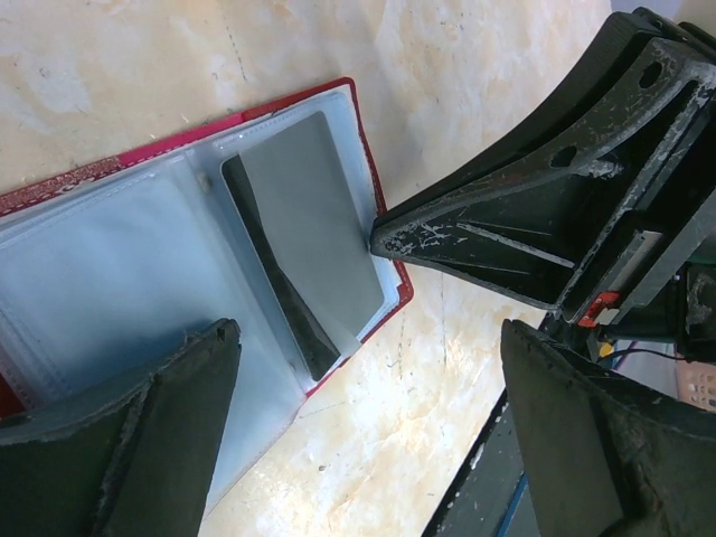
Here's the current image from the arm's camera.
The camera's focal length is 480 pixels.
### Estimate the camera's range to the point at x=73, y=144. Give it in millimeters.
127 mm

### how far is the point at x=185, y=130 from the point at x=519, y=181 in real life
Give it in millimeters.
111 mm

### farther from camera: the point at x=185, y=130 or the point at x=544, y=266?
the point at x=544, y=266

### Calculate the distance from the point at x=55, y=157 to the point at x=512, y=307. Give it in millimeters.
279 mm

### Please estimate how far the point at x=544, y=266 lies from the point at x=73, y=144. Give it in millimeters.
168 mm

